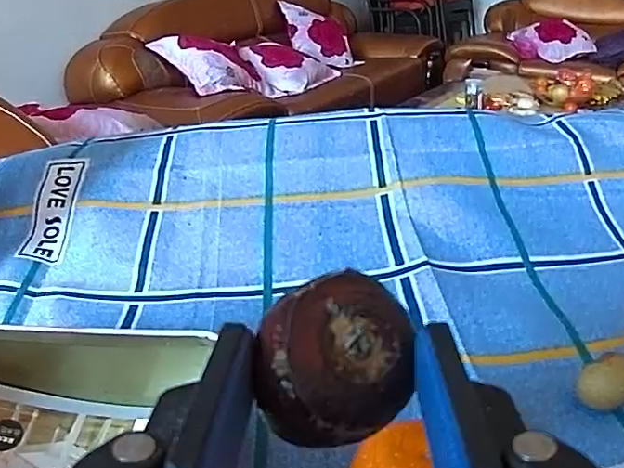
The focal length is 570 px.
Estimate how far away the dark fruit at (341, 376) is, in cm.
12.3
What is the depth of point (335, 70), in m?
2.875
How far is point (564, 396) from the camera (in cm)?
22.7
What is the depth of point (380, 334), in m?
0.120
